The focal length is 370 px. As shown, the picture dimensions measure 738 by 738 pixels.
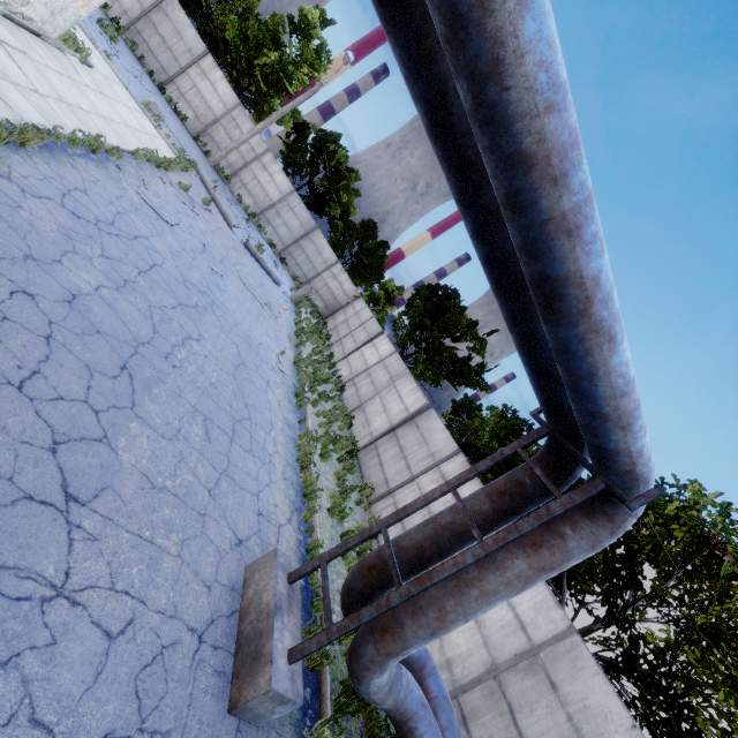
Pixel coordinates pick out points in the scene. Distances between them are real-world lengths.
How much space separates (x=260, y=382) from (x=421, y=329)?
13877 mm

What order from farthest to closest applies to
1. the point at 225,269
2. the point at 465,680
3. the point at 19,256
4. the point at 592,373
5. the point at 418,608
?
the point at 225,269
the point at 465,680
the point at 19,256
the point at 418,608
the point at 592,373

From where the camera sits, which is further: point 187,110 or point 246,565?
point 187,110

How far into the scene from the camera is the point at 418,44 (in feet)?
8.74

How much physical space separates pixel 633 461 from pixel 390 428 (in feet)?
38.5

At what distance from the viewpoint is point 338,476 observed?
11453 mm

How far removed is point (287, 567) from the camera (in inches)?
213

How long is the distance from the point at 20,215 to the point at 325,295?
24.8 m

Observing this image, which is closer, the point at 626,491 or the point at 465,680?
the point at 626,491

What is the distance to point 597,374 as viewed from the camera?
10.4 ft

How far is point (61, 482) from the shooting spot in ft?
12.4

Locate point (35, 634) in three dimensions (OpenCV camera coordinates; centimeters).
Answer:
(-265, 211, 292)

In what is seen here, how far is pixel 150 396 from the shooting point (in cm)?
578

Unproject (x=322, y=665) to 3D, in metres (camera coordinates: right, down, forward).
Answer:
(-0.70, 4.43, 5.50)

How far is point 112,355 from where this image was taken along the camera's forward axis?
5520 mm

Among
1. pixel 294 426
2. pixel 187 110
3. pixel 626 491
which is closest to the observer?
pixel 626 491

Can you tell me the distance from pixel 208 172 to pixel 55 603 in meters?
23.0

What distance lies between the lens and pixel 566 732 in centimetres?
645

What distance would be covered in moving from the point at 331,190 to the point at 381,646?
32.0 meters

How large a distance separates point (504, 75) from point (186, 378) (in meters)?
6.72

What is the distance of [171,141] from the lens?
56.6 ft

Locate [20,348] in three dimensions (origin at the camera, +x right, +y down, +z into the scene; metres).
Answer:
(-3.98, -0.23, 4.21)

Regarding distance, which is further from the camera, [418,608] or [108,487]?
[418,608]
